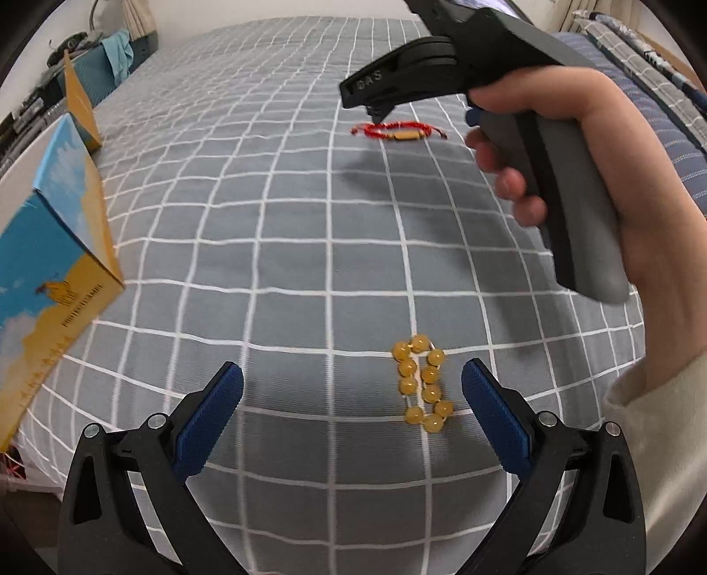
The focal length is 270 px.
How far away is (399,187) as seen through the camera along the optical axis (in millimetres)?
208

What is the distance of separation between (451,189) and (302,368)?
0.188 meters

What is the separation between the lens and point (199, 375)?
0.449ft

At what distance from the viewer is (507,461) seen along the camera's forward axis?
0.064 meters

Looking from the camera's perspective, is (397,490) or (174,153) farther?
(174,153)

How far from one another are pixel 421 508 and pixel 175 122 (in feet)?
1.681

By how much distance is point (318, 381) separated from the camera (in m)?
0.142

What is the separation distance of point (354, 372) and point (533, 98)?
0.164 meters

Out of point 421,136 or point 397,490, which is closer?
point 397,490

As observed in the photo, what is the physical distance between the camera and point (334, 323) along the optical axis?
0.519ft

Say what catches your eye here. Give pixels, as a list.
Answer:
- blue-and-yellow box (53, 274)
- amber bead bracelet (423, 384)

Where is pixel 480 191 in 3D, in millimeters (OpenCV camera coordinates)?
(119, -92, 218)

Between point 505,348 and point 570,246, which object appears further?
point 505,348

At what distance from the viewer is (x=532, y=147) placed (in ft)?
0.313

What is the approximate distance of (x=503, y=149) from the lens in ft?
0.378

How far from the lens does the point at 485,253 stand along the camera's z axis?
18.5 centimetres

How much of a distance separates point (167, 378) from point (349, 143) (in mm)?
253

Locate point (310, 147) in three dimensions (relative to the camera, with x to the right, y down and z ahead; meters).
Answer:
(-0.040, -0.139, 0.235)
